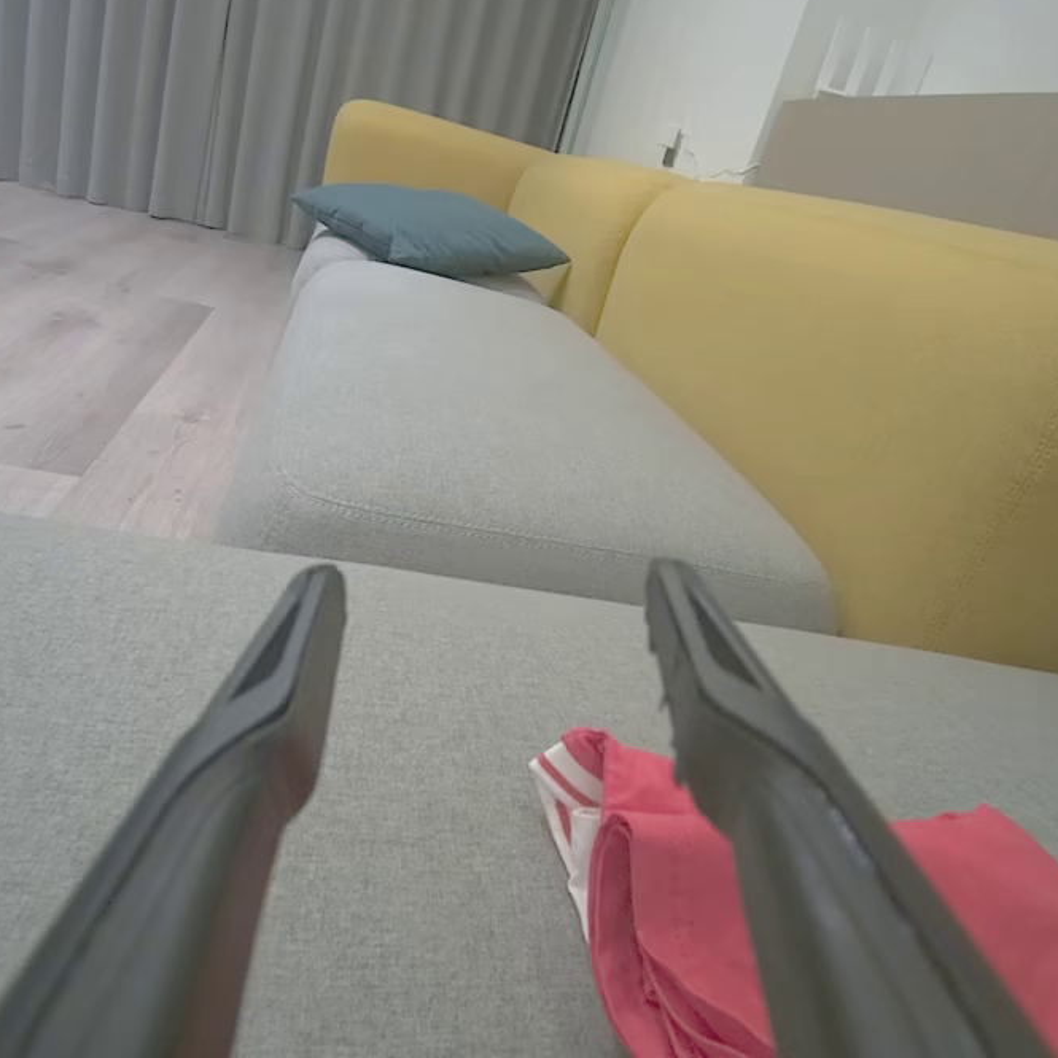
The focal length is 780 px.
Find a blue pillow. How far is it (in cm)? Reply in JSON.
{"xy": [416, 228], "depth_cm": 162.0}
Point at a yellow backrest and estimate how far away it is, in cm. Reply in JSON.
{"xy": [1003, 403], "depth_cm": 64.9}
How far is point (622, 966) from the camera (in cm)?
21.2
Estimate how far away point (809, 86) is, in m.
1.719
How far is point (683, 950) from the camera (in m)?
0.205
